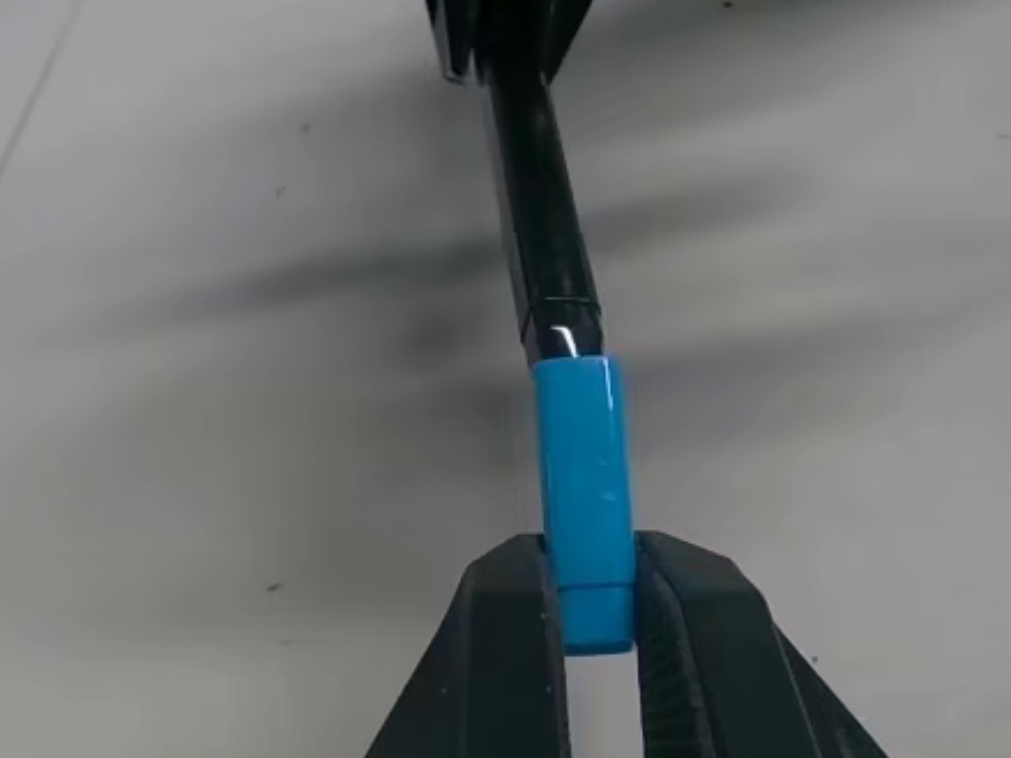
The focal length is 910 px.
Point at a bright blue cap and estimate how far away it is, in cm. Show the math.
Position in the image: (586, 491)
Edge pixels: (577, 355), (597, 652)
Size in pixels = sqrt((597 - 577)**2 + (652 - 355)**2) = 298 px
Actual size ~ 3.4 cm
Distance = focal length * actual size / size in pixels = 910 * 3.4 / 298 = 10.4 cm
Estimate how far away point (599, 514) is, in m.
0.099
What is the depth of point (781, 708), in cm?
6.9
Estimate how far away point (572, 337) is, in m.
0.108
